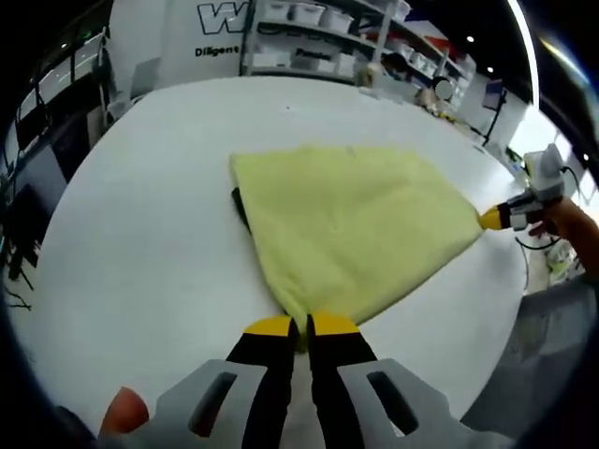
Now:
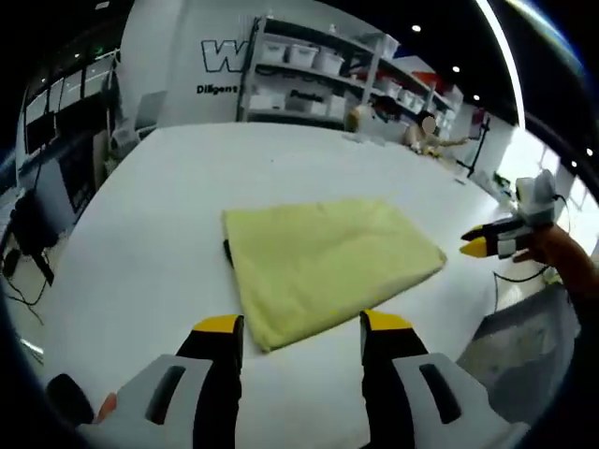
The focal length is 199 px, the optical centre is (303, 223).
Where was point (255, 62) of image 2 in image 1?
[257, 20]
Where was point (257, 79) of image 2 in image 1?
[260, 39]
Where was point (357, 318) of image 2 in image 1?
[415, 293]
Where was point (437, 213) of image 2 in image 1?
[466, 175]
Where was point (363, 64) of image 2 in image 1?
[373, 24]
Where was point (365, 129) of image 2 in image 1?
[380, 86]
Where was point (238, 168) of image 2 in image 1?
[246, 113]
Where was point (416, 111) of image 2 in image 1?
[429, 75]
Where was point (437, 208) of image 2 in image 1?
[465, 169]
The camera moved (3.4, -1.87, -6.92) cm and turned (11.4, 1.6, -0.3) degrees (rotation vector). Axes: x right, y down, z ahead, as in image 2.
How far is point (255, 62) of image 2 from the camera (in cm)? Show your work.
Match in image 1: (257, 20)
Lens distortion: too large to triangulate
Depth by eye ≈ 142.5 cm
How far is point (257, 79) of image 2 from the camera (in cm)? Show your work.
Match in image 1: (260, 39)
Lens distortion: too large to triangulate
Depth by eye ≈ 203.7 cm
